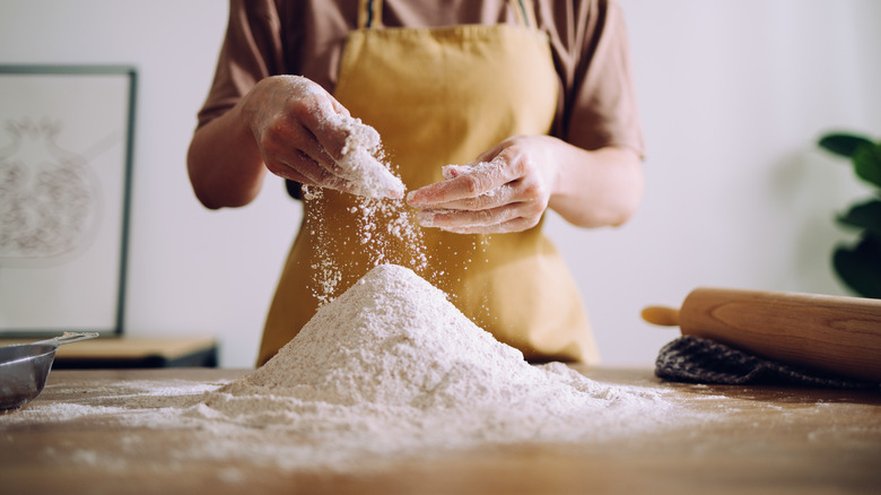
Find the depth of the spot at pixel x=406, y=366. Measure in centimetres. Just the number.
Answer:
55.9
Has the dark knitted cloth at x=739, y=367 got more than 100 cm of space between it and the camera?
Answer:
no
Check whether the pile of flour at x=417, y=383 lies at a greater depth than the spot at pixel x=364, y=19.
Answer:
no
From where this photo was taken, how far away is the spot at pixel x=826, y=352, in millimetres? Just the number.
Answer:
704
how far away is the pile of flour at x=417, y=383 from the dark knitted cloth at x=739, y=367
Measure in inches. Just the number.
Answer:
14.9
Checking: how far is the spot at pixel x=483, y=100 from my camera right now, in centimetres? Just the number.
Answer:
86.9
